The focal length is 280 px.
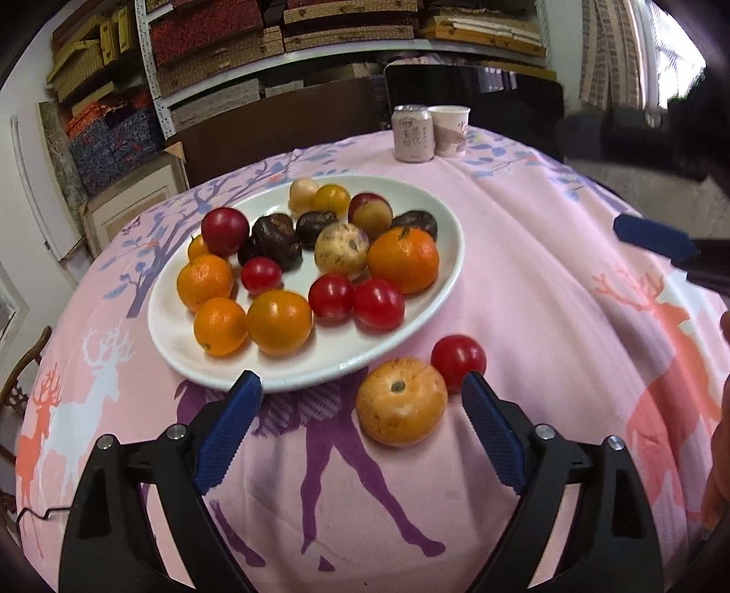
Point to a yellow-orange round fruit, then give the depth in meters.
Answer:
[402, 406], 0.114 meters

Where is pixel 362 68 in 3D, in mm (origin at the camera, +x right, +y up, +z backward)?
(10, 995, -899)

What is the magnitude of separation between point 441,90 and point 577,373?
1161mm

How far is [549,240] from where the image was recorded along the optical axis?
0.704 ft

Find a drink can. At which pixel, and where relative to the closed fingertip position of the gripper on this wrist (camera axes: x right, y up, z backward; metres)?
(413, 132), offset (0.081, 0.289, -0.237)

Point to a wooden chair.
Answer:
(12, 380)

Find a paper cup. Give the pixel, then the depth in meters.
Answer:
(450, 130), 0.377 meters

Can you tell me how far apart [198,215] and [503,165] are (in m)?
0.477

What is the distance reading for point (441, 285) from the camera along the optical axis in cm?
15.5

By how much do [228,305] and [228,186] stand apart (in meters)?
0.394

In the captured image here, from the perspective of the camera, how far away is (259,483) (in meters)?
0.118

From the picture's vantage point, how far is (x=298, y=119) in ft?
3.061

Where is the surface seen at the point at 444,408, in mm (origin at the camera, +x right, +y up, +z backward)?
(38, -50, -118)

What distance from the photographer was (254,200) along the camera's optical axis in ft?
0.948

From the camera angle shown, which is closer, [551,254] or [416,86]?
[551,254]

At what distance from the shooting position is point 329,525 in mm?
100

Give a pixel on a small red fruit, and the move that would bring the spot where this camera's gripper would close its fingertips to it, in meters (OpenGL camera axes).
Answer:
(457, 361), offset (0.048, 0.005, -0.001)

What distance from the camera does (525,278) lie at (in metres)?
0.192

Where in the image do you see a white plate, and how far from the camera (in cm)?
(183, 338), 17.4 cm

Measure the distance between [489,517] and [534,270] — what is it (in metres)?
0.181

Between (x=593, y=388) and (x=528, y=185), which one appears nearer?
(x=593, y=388)

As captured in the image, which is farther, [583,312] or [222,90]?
[222,90]

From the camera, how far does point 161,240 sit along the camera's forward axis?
0.344 metres
